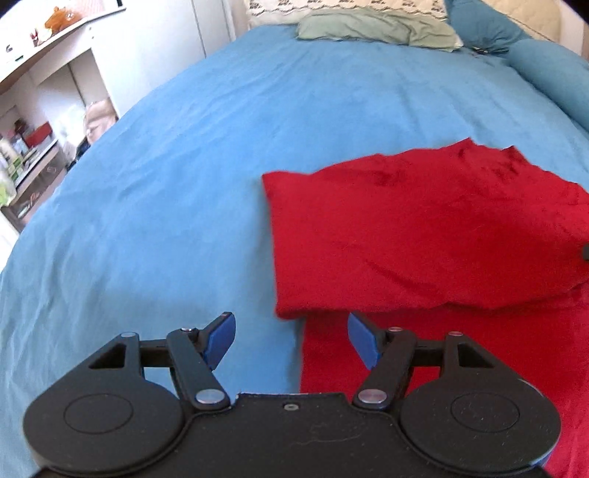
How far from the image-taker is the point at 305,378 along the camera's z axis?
145 millimetres

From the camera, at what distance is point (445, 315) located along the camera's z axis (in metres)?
0.160

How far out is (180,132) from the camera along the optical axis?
1.150ft

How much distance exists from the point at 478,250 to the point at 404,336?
13.9 centimetres

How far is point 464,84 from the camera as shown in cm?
43.9

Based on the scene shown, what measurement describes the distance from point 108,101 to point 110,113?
0.045 meters

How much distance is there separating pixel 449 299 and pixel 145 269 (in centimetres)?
23.5

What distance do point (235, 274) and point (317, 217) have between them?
7.6 centimetres

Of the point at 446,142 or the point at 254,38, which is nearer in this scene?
the point at 446,142

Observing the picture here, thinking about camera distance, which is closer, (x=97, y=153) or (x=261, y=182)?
(x=261, y=182)

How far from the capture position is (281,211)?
216 millimetres

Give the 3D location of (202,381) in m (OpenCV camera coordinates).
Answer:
(-0.025, 0.035, 0.066)

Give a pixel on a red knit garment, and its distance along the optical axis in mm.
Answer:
[423, 228], 203 mm

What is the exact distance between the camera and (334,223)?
0.208 meters

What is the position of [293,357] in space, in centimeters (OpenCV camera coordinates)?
(-0.2, 6.3, 15.9)

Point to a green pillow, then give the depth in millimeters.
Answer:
(375, 27), 710 millimeters

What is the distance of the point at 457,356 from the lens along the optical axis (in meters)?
0.074

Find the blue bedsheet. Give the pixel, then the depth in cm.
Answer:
(165, 183), 27.7 cm

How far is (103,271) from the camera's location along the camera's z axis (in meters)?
0.210

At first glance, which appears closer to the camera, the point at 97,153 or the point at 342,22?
the point at 97,153

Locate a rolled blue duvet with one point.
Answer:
(552,70)
